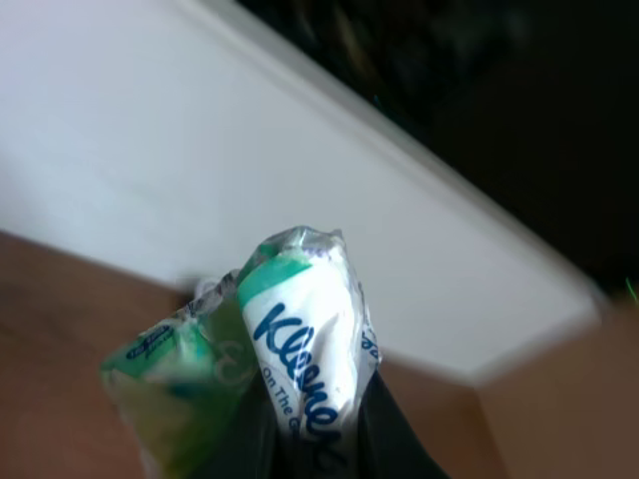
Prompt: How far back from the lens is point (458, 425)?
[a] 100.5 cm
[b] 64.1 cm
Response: [a]

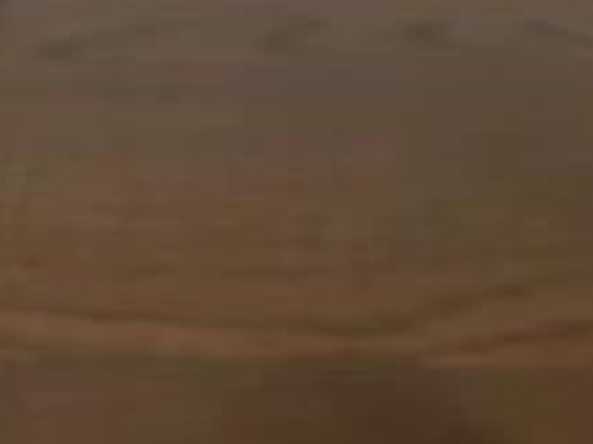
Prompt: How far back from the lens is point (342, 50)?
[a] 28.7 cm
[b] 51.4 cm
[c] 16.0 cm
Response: [b]

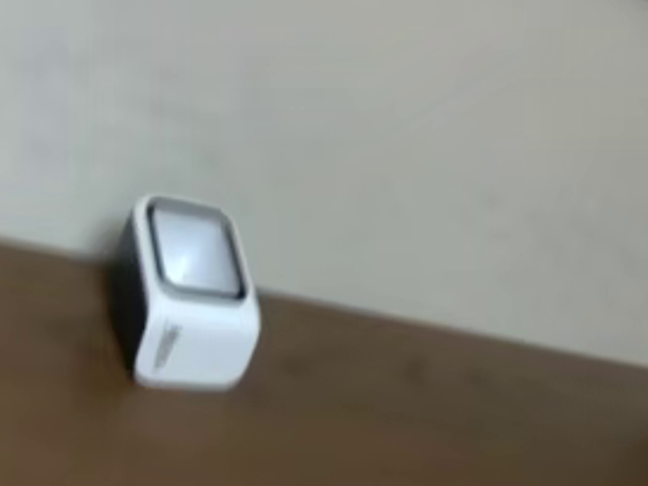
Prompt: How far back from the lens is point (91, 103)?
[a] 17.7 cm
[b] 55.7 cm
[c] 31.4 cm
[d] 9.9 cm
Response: [b]

